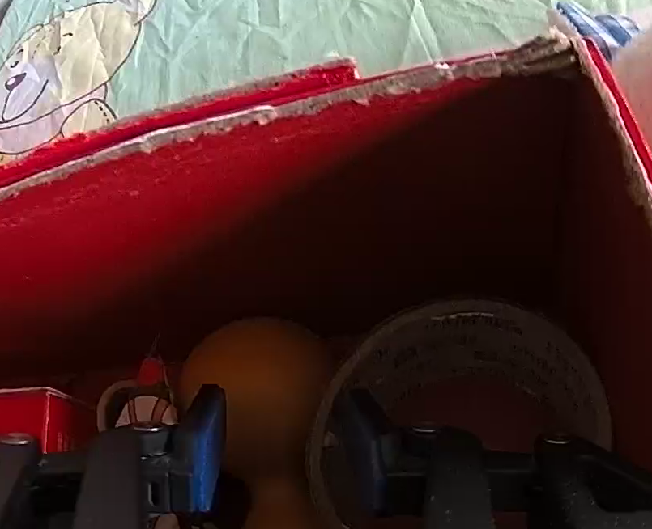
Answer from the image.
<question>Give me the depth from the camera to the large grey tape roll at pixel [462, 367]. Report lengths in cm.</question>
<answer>approx. 20.5 cm</answer>
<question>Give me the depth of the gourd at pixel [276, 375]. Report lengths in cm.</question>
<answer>approx. 18.1 cm</answer>
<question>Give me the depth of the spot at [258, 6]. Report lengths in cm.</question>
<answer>approx. 35.9 cm</answer>
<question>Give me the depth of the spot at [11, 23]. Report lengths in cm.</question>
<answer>approx. 45.7 cm</answer>
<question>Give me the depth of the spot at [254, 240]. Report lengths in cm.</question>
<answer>approx. 17.2 cm</answer>
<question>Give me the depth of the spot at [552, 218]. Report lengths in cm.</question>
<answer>approx. 16.9 cm</answer>
